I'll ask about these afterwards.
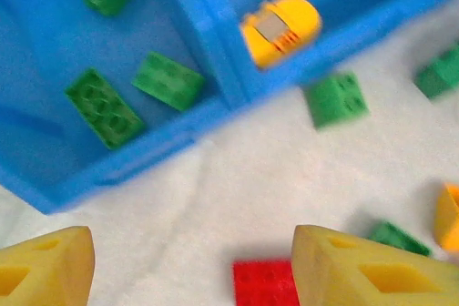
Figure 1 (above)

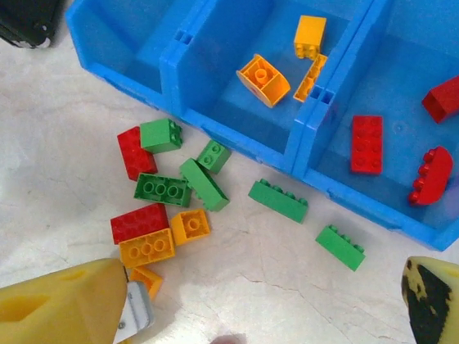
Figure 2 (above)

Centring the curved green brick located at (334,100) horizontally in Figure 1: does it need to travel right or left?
left
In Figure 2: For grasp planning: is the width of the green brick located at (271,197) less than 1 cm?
no
